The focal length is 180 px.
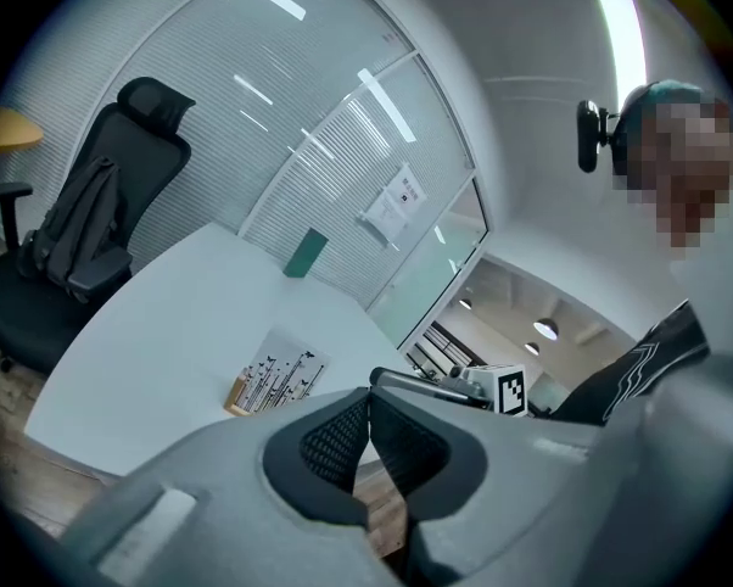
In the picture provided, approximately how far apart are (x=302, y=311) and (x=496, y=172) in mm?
2255

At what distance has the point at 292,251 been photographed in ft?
3.352

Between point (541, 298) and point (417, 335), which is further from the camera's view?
point (541, 298)

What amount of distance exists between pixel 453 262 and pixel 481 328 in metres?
4.118

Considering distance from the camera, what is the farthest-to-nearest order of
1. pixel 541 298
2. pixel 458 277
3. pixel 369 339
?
pixel 541 298, pixel 458 277, pixel 369 339

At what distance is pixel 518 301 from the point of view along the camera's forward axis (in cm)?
418.3

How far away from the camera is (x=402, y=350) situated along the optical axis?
2172 mm

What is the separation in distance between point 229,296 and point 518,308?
20.133 feet

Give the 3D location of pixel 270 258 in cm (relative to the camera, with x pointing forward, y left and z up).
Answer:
(89.0, 49.5, 18.0)

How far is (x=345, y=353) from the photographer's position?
570 millimetres

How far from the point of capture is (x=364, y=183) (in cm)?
102.7

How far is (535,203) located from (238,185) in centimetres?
316.5

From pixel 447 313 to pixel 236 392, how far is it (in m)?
6.133

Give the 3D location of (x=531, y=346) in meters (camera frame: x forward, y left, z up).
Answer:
(3.840, -4.452, -1.428)

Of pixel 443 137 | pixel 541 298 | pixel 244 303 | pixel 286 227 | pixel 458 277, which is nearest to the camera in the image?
pixel 244 303

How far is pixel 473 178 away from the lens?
4.719 ft

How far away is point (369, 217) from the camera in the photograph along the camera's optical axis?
1.154m

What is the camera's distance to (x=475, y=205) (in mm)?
1667

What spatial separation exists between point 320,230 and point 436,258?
118.9 cm

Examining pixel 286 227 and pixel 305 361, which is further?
pixel 286 227

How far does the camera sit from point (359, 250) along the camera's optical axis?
1243 mm

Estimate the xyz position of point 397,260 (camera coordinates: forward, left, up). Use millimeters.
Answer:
(1456, -249, 271)
